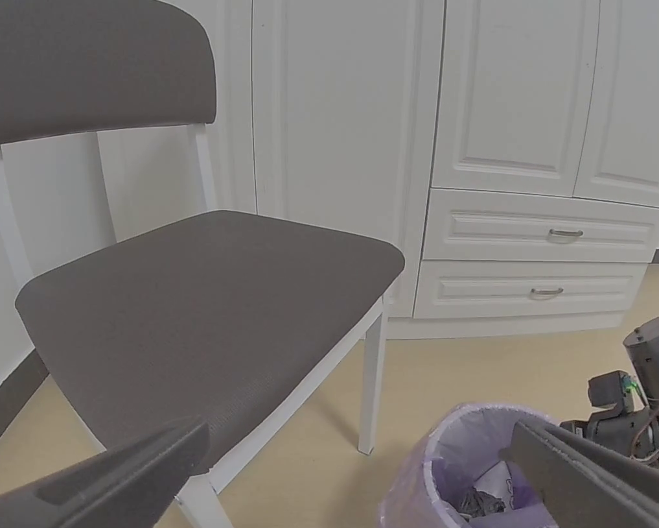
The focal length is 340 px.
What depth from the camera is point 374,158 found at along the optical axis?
0.717 meters

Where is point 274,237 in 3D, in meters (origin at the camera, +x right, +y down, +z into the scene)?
(-0.076, -0.037, 0.459)

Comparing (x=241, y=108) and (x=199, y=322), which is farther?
(x=241, y=108)

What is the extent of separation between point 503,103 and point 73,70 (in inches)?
31.31

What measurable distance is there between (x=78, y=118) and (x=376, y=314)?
47.6 cm

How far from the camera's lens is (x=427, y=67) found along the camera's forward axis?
626mm

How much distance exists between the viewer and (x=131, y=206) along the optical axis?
0.766 meters

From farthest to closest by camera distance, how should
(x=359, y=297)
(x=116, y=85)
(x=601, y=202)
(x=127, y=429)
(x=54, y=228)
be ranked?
(x=54, y=228)
(x=601, y=202)
(x=116, y=85)
(x=359, y=297)
(x=127, y=429)

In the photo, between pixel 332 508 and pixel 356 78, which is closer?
pixel 332 508

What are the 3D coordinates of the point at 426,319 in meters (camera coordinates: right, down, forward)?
(0.271, 0.156, 0.909)

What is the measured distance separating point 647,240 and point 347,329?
1.073 metres

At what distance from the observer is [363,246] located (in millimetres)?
432

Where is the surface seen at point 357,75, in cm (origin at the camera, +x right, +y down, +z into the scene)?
(5.3, -39.2, 64.0)

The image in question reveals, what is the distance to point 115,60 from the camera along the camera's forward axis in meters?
0.380

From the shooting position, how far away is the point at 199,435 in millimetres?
94

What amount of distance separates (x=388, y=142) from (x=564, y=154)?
0.451 m

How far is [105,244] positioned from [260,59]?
805mm

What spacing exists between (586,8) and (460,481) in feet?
3.286

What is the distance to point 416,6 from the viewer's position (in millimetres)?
570

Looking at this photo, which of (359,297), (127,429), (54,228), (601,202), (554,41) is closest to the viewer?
(127,429)

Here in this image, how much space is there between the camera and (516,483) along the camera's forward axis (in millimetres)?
406

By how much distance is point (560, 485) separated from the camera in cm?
5.8

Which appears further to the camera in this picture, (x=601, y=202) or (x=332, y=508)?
(x=601, y=202)
